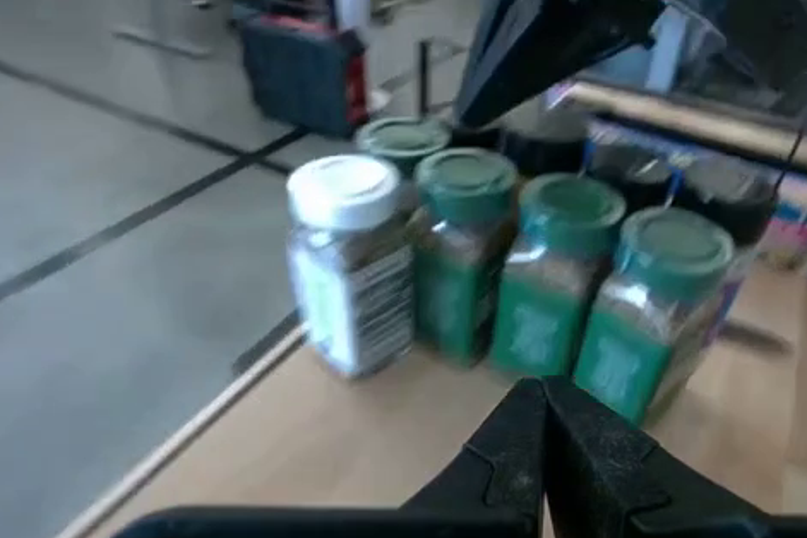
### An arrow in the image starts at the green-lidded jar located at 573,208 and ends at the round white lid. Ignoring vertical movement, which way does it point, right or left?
left

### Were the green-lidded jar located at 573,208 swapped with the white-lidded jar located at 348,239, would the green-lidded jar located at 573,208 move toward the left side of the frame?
yes

